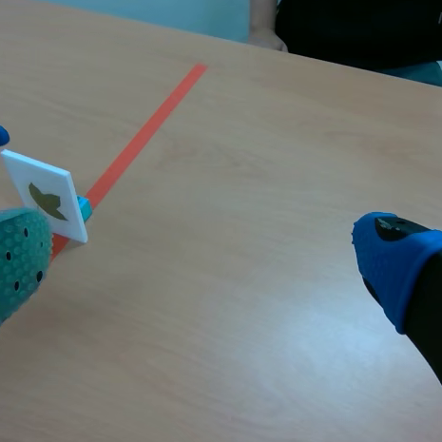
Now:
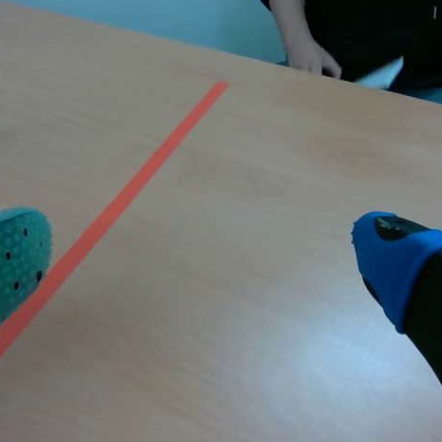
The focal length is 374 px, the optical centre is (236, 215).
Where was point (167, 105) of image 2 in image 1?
[146, 90]
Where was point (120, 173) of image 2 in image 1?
[100, 159]
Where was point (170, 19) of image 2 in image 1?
[147, 1]
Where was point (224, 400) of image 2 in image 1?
[213, 380]
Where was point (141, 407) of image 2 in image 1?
[131, 390]
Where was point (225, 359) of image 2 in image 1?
[213, 340]
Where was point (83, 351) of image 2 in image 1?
[70, 338]
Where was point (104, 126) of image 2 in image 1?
[82, 113]
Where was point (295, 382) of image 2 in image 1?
[282, 359]
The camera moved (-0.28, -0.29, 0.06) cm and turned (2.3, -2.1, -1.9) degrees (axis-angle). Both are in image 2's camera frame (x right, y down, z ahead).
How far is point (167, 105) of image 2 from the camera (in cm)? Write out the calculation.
Same point in image 1: (146, 90)
Lens distortion: small
Corrected for the turn = (146, 90) rotated by (-2.3, 2.1, 1.9) degrees = (165, 105)
Shift in x = 165 - 167 = -2 px, too small to triangulate
Estimated depth ≈ 54.6 cm
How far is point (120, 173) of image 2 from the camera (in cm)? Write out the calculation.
Same point in image 1: (100, 159)
Lens distortion: small
Corrected for the turn = (100, 159) rotated by (-2.3, 2.1, 1.9) degrees = (118, 171)
Shift in x = 118 - 120 = -2 px, too small to triangulate
Estimated depth ≈ 45.1 cm
